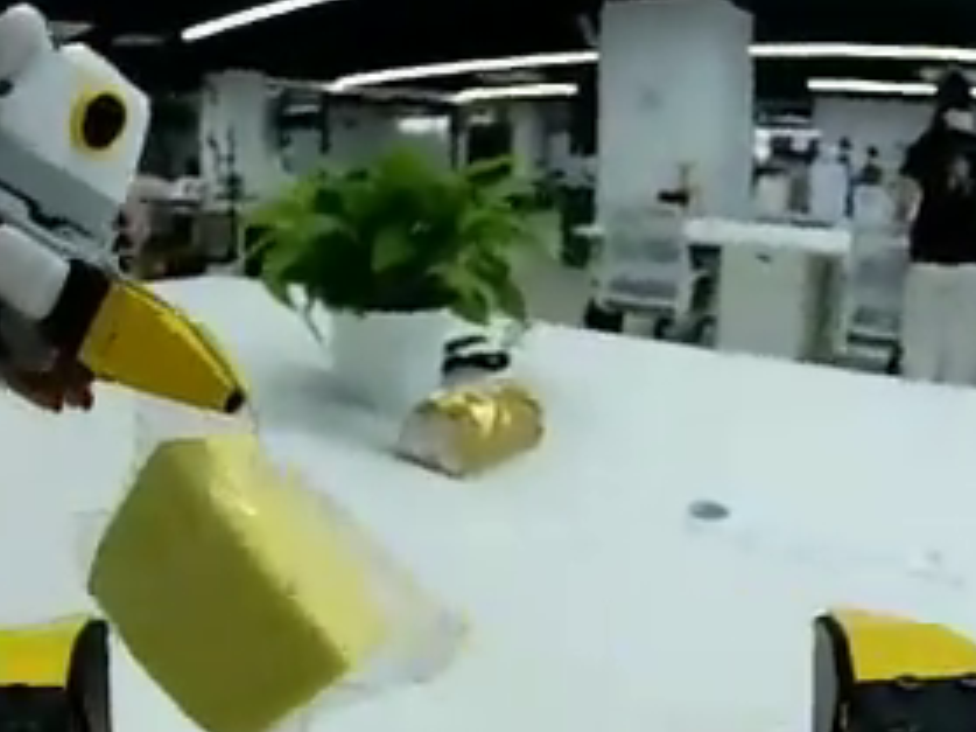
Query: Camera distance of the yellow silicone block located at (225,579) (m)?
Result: approx. 0.187m
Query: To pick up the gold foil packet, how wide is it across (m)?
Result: approx. 0.085m
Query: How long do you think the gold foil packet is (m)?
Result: approx. 0.160m
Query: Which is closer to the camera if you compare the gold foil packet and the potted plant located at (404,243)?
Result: the gold foil packet
